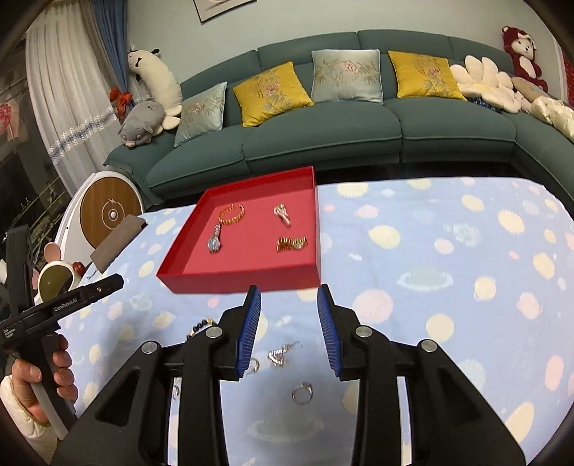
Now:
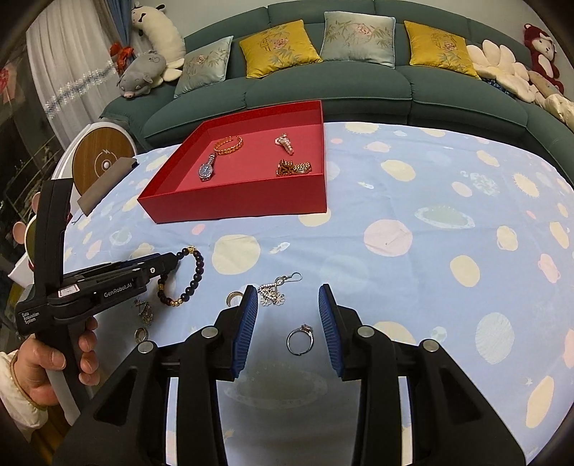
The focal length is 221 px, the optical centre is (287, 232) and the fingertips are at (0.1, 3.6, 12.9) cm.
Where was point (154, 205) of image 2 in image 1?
[172, 280]
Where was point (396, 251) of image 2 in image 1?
[379, 318]
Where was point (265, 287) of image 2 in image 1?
[273, 354]
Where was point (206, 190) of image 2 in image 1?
[218, 276]
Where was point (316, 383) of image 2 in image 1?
[316, 423]
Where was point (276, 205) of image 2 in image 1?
[278, 282]
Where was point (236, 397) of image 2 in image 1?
[256, 435]
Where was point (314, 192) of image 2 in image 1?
[309, 269]
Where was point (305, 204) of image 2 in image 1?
[302, 280]
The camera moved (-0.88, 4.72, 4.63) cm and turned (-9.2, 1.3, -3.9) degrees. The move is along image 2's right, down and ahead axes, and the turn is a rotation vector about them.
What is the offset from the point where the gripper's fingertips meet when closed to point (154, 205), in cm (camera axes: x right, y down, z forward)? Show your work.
Match in image 1: (172, 280)
Lens distortion: too large to triangulate
Depth ≈ 24.5 cm
Right of the camera ≈ -16.9 cm
Down from the camera ≈ -3.5 cm
Offset = (right, down, depth) - fingertips = (-16.9, -3.5, 24.5) - (0.1, 3.6, 12.9) = (-17.0, -7.1, 11.6) cm
Would the fingertips close on that exact spot? no
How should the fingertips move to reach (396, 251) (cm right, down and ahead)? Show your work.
Match in image 1: (379, 318)
Lens distortion: too large to triangulate
Depth ≈ 18.1 cm
Right of the camera ≈ 9.9 cm
Down from the camera ≈ 1.7 cm
Offset = (right, down, depth) - fingertips = (9.9, 1.7, 18.1) - (0.1, 3.6, 12.9) = (9.8, -1.9, 5.2) cm
Would the fingertips close on that exact spot? no
